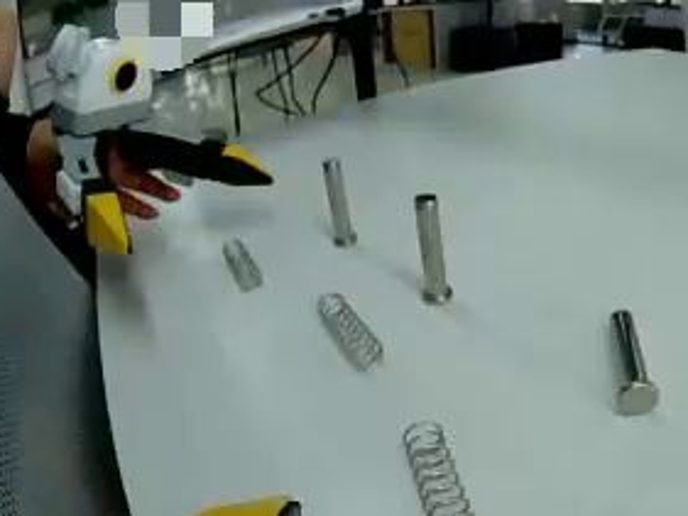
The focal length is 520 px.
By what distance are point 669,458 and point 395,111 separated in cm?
60.8

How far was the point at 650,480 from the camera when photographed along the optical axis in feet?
0.48

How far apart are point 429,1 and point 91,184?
5.42 metres

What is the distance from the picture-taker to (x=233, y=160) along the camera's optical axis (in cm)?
39.8

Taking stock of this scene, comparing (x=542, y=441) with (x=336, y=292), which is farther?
(x=336, y=292)

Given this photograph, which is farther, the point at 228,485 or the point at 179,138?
the point at 179,138

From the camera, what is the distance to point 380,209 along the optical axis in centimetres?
40.2

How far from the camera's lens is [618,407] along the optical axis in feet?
0.59

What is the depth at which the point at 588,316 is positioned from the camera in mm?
236

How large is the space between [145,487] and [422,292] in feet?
0.59

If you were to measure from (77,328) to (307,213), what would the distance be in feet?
0.67

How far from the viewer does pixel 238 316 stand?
306mm

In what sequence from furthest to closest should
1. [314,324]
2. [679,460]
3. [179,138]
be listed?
1. [179,138]
2. [314,324]
3. [679,460]

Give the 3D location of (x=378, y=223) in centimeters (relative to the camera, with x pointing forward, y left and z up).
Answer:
(37.8, -2.5, 2.5)

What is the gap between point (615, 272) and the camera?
0.26 meters

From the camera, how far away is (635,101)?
1.953 ft

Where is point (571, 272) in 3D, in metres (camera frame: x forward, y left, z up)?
(0.273, -0.128, -0.008)

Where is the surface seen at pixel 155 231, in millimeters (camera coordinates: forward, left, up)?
(469, 181, 26)

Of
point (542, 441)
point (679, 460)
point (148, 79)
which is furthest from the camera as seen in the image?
point (148, 79)

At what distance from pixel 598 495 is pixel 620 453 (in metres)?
0.02

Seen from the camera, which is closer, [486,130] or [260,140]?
[486,130]

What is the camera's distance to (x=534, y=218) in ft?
1.12

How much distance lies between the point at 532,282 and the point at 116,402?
244 mm
